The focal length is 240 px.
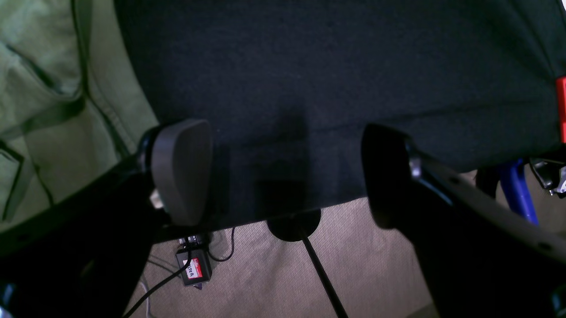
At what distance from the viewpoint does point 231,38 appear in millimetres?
161

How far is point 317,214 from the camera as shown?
939 millimetres

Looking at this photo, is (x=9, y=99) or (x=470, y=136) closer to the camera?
(x=9, y=99)

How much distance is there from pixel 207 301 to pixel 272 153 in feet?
3.33

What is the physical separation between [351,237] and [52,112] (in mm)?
1025

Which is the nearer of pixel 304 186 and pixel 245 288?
pixel 304 186

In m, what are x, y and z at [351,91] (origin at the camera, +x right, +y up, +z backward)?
(0.049, 0.050, -0.176)

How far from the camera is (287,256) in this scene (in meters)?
0.98

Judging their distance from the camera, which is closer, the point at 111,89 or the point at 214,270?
the point at 111,89

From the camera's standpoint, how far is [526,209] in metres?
0.23

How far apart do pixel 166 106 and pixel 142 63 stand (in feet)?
0.10

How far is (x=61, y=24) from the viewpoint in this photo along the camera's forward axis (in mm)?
138

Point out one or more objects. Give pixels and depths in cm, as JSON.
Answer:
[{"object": "shirt", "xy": [43, 88], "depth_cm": 13.9}]

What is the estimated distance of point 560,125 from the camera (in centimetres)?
20.7

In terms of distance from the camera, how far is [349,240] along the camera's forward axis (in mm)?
1010

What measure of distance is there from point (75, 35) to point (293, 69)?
133mm

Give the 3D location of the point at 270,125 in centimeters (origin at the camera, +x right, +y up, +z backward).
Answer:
(-0.9, 2.4, -17.0)

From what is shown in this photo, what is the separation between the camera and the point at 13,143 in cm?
14.5
